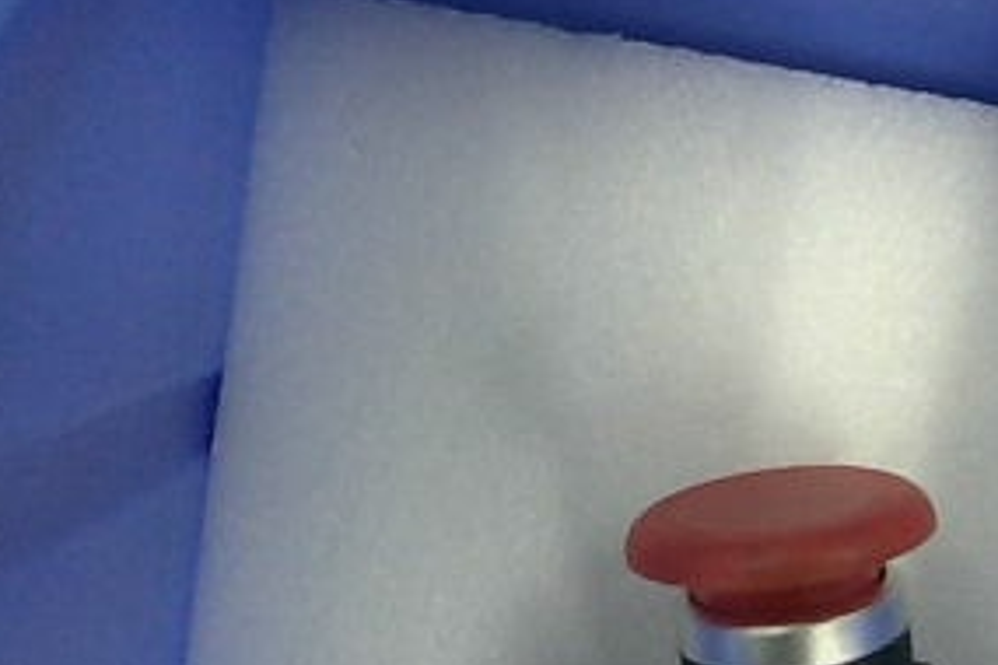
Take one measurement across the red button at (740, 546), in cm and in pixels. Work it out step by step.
Physical size ≈ 3.4 cm
Endpoints: (628, 546), (912, 546)
Size in pixels = 912 - 628 = 284 px
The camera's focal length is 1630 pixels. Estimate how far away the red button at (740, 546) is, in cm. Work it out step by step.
Distance = focal length × physical size / size in pixels = 1630 × 3.4 / 284 = 19.5 cm
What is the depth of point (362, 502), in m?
0.224
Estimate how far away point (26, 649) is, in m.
0.164
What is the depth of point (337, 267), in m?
0.220
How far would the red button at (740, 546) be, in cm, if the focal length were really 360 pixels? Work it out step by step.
Distance = focal length × physical size / size in pixels = 360 × 3.4 / 284 = 4.3 cm
